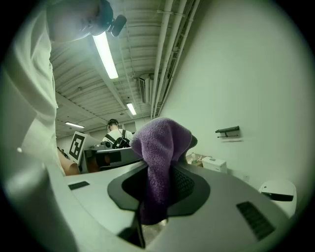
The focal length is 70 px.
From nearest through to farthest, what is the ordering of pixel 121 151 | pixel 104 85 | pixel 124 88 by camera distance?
pixel 121 151, pixel 104 85, pixel 124 88

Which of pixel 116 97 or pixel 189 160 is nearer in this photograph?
pixel 189 160

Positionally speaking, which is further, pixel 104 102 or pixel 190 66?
pixel 104 102

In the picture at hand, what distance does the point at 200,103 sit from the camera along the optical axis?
3.606 feet

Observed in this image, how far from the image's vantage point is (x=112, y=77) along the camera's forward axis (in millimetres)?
1181

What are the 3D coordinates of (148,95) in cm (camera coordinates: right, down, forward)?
(-34.0, -100.8, 236.1)

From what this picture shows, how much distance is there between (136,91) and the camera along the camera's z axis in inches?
92.38

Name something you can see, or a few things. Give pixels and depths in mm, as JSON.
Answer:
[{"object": "purple microfibre cloth", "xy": [160, 158], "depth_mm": 85}]

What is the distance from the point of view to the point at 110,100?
7.791 feet

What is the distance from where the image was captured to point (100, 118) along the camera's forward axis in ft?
10.728

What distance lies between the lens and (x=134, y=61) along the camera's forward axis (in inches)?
52.33

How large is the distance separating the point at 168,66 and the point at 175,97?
816 millimetres

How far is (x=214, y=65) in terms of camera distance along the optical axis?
63.8 centimetres

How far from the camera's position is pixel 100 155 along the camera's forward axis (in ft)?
0.368

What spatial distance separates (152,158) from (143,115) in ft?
13.752

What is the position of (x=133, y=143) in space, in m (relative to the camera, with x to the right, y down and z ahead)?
(-0.036, 0.025, 0.100)

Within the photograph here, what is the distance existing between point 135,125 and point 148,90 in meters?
2.495

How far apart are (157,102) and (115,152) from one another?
277.8 centimetres
